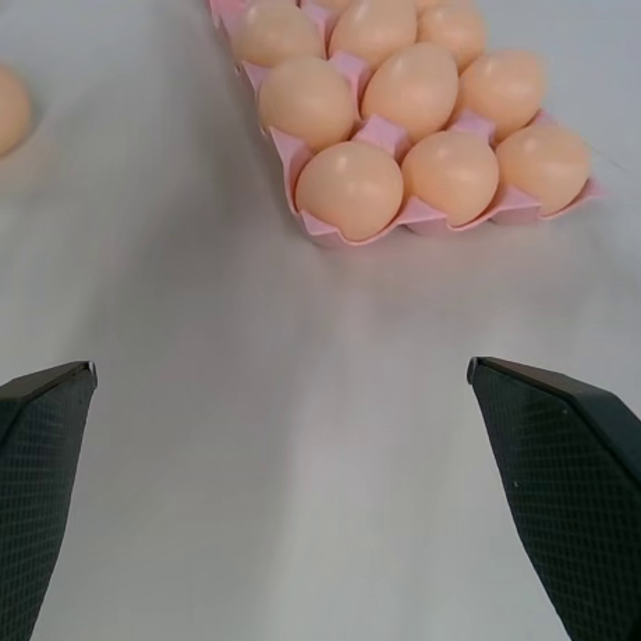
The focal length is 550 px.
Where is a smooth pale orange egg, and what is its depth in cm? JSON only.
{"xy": [542, 159], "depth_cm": 22.4}
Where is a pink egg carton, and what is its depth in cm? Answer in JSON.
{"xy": [512, 208], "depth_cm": 22.5}
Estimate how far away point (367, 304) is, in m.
0.235
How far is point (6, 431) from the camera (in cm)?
6.8
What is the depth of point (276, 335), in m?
0.224
